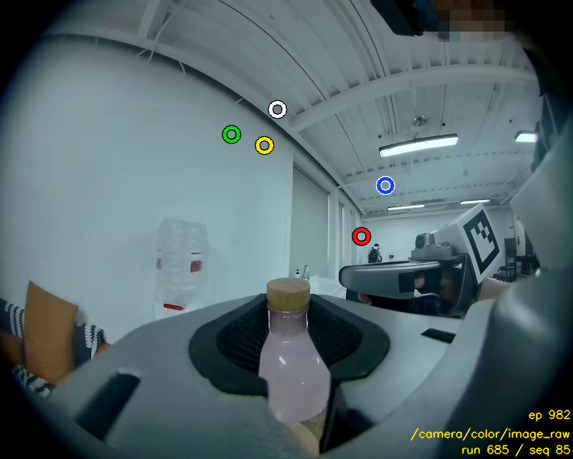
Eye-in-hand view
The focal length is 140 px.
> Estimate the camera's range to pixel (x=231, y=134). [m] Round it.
1.1 m
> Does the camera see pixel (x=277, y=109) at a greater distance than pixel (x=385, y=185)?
no
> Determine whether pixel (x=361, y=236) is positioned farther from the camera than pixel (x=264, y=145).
yes
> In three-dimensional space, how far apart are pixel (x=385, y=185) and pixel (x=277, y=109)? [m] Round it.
3.3 m
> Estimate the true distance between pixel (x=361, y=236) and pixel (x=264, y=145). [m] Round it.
4.8 m
